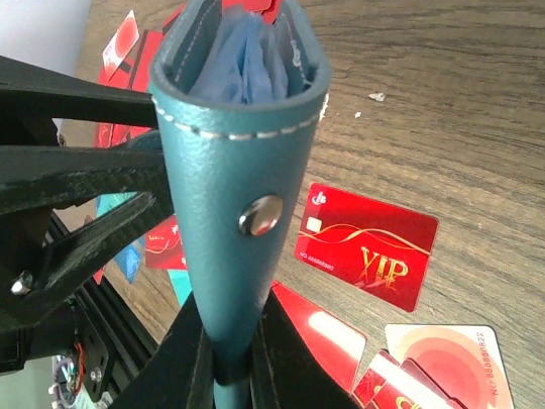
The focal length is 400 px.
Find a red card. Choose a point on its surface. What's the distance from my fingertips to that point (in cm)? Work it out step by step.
Where the fingertips would meet: pixel (230, 308), depth: about 9.5 cm
Red card: pixel (370, 242), depth: about 23.5 cm
Ahead = object depth - fingertip depth = 23.5 - 9.5 = 14.0 cm
Right of the fingertips: about 8.6 cm
Down from the fingertips: about 1.1 cm
Distance = sqrt(ahead^2 + right^2 + down^2) = sqrt(14.0^2 + 8.6^2 + 1.1^2) = 16.5 cm
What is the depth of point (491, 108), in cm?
19.7
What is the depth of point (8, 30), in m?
0.62
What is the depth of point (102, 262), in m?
0.13
